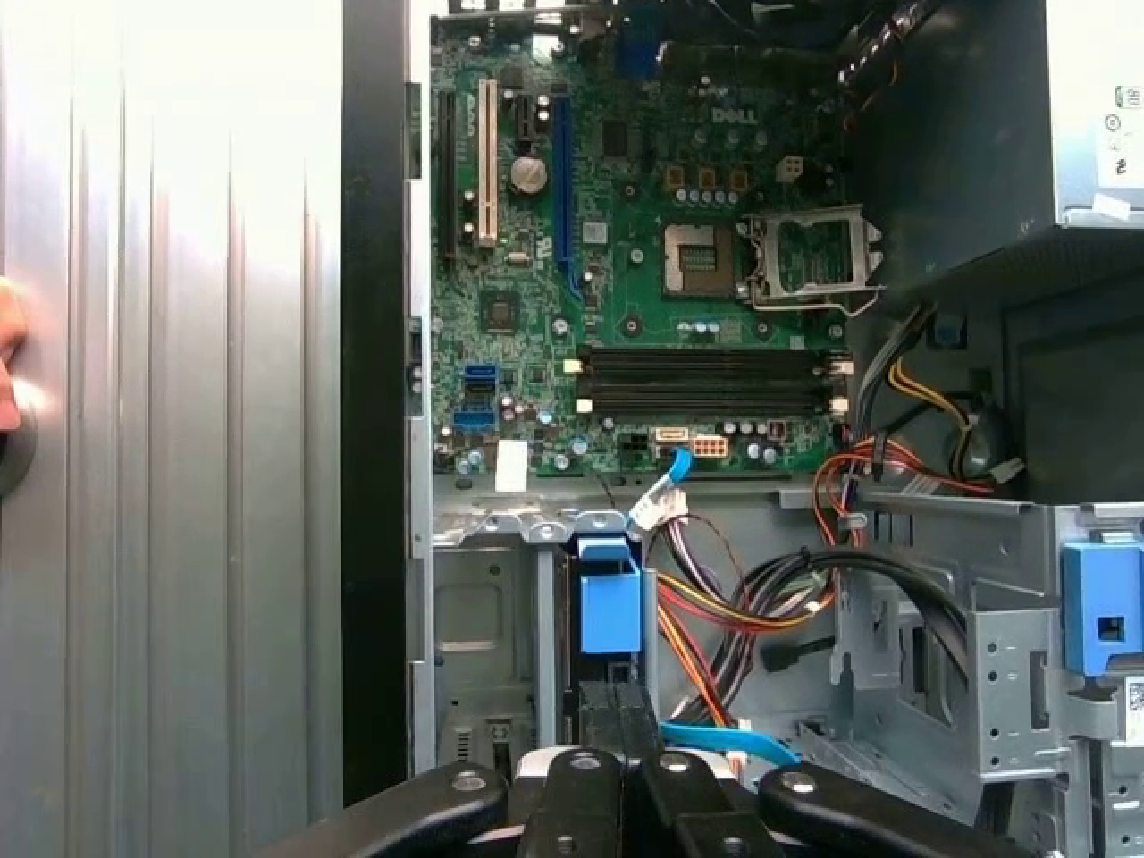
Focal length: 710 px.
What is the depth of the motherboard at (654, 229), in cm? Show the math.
True size ≈ 21.9 cm
Edge pixels: (653, 471), (655, 76)
Size in pixels = √((655 - 653)² + (471 - 76)²) = 395 px
Distance from the camera = focal length × true size / size in pixels = 710 × 21.9 / 395 = 39.4 cm
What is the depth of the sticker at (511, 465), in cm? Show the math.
True size ≈ 2.4 cm
Edge pixels: (510, 491), (514, 440)
Size in pixels = √((514 - 510)² + (491 - 440)²) = 51 px
Distance from the camera = focal length × true size / size in pixels = 710 × 2.4 / 51 = 33.4 cm
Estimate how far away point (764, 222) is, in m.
0.390
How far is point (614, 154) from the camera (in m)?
0.386
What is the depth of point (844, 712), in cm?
40.2
